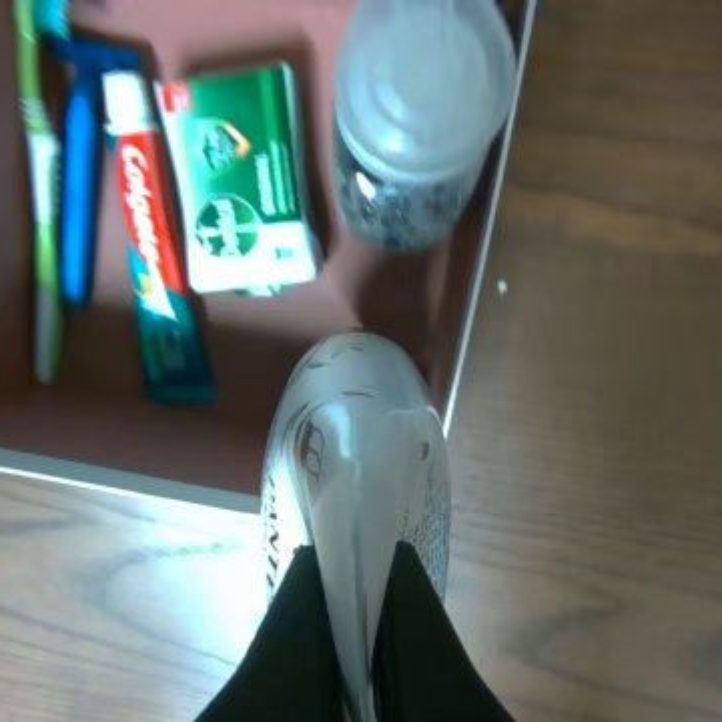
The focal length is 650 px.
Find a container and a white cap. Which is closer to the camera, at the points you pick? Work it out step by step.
Container: pixel (75, 432), depth ≈ 27.1 cm
White cap: pixel (428, 53), depth ≈ 15.3 cm
Compare the depths: 15.3 < 27.1
Closer to the camera: white cap
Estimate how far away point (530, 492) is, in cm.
32.3
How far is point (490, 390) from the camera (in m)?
0.311
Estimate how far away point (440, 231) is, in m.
0.200
